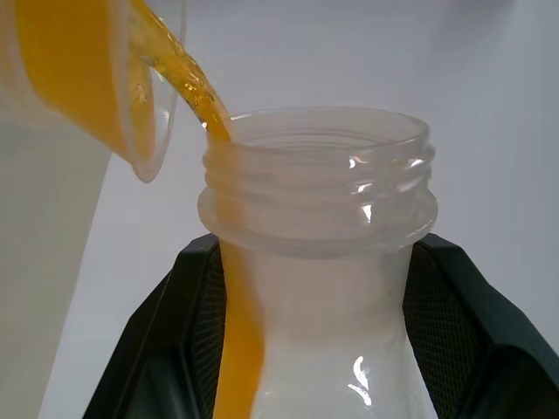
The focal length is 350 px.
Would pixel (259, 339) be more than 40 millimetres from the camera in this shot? Yes.
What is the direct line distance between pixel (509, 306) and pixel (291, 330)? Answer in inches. Close to 1.8 inches.
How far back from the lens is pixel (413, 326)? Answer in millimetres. Roughly 81 millimetres.
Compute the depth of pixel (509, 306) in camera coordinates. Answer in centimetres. Depth: 6.3 centimetres.
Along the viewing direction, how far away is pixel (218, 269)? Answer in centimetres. 7.9 centimetres or so.
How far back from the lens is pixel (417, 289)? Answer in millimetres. I'd estimate 79 millimetres.
